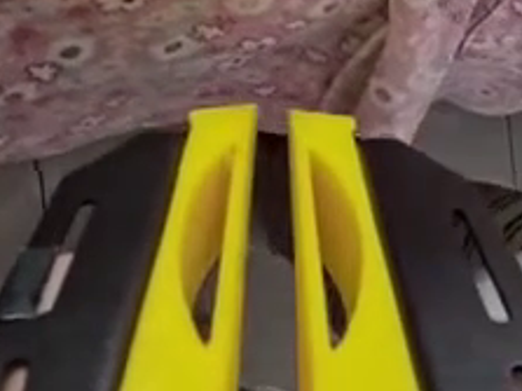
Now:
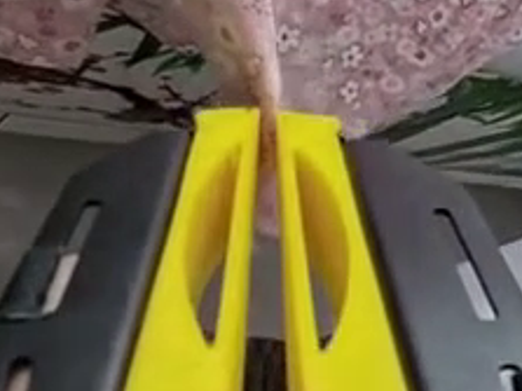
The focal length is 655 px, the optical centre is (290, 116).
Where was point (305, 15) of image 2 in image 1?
out of view
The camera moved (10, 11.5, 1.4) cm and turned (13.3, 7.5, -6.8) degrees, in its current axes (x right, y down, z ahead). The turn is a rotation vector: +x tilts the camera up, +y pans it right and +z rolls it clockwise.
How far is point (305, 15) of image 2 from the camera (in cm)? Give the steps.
Same point in image 1: out of view, so can't triangulate
Estimated depth ≈ 29.8 cm
